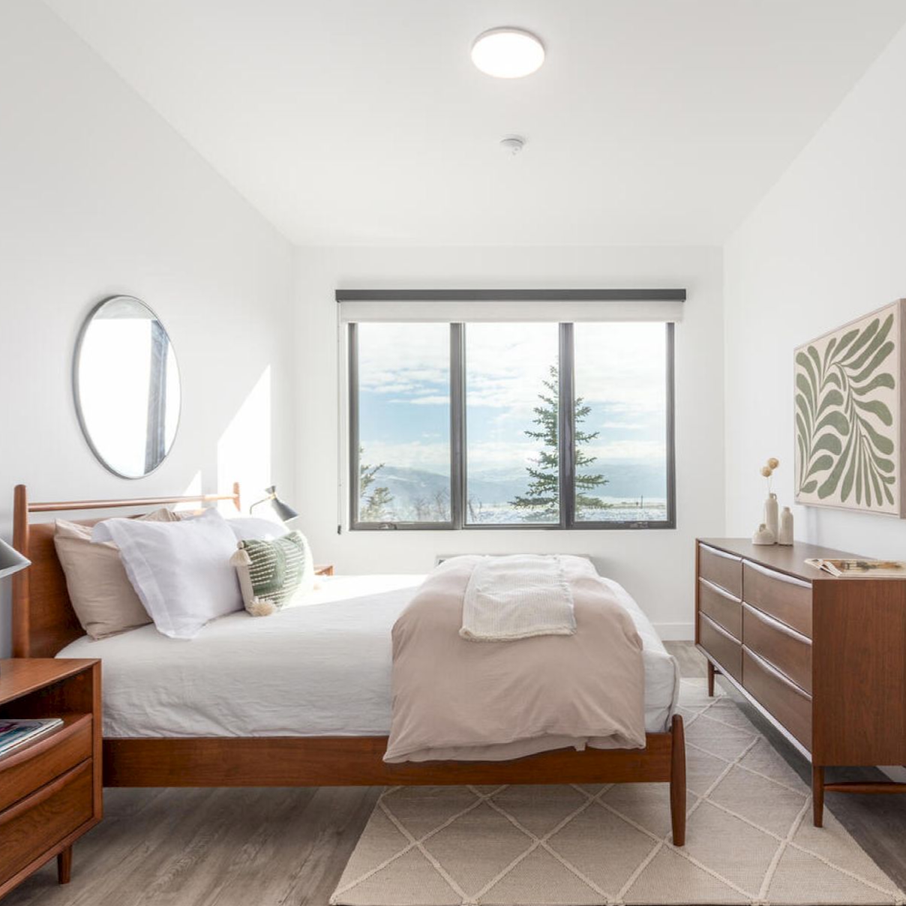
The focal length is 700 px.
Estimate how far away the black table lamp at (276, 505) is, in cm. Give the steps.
Endpoints: (265, 489), (292, 521)
Physical size ≈ 22.6 cm
Size in the image = √((292 - 265)² + (521 - 489)²) = 42 px
Distance = focal length · physical size / size in the image = 700 · 22.6 / 42 = 376.7 cm
